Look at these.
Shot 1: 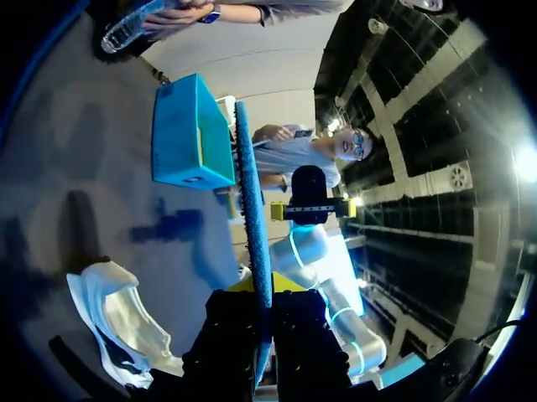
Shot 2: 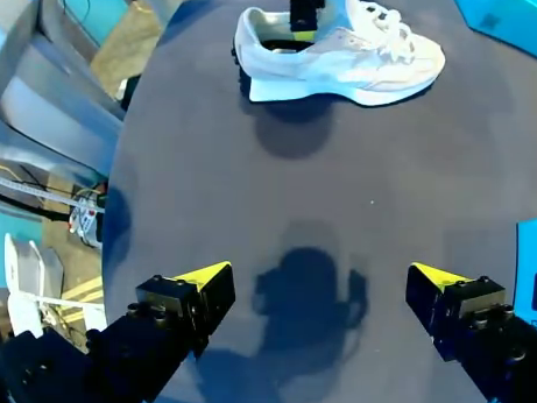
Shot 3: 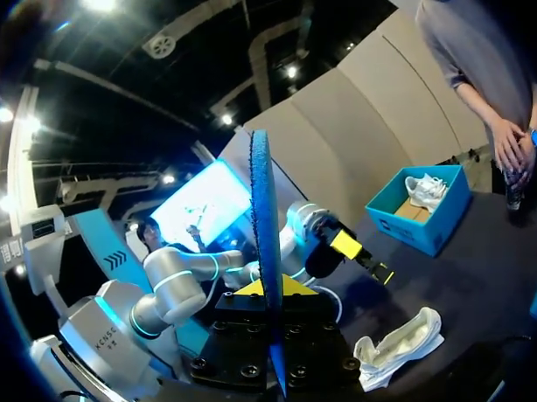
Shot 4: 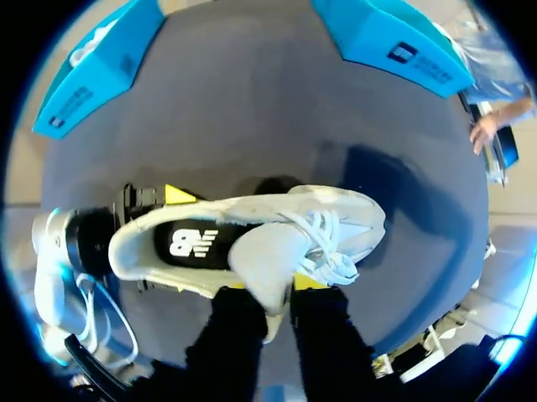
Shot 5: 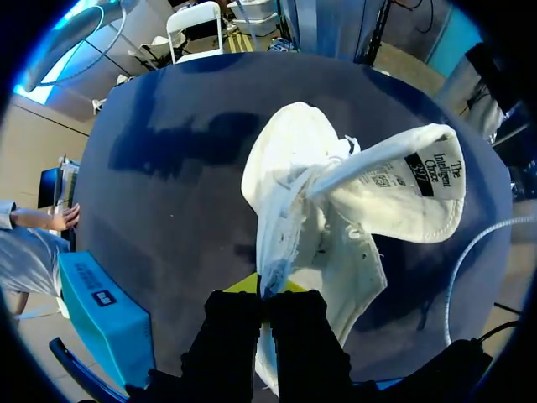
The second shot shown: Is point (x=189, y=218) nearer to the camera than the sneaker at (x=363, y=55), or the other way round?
The sneaker at (x=363, y=55).

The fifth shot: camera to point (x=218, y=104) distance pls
0.29 metres.

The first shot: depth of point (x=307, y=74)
1.78 metres.

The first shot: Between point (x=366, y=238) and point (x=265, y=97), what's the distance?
4.93 metres.

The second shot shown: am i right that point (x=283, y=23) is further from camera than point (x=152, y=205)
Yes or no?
No.

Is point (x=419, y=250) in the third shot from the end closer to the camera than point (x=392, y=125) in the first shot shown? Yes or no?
Yes.

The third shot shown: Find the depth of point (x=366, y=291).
0.51 metres.

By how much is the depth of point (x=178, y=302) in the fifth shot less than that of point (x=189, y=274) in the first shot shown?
0.21 metres.

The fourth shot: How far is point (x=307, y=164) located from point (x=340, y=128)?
0.08 metres.

